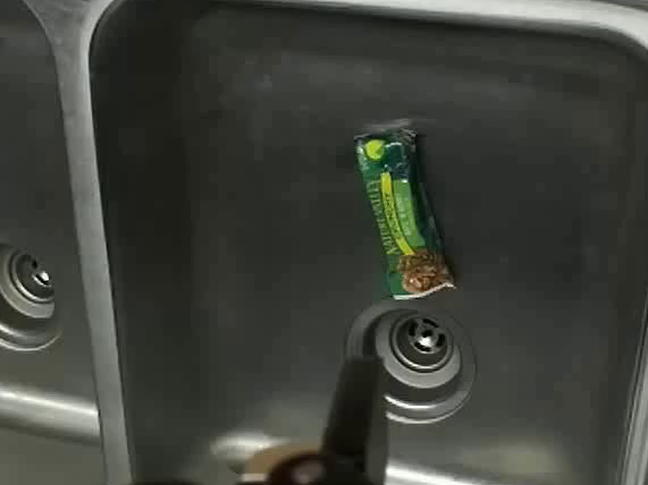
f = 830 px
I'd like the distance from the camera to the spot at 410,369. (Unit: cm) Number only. 69.9
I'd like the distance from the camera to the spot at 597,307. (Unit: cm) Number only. 59.5
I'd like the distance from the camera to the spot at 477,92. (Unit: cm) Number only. 58.1
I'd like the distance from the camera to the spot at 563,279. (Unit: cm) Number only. 60.1
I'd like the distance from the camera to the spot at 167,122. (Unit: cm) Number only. 63.6
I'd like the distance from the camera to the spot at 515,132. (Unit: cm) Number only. 58.0
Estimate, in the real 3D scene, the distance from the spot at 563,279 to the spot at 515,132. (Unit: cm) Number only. 11.6
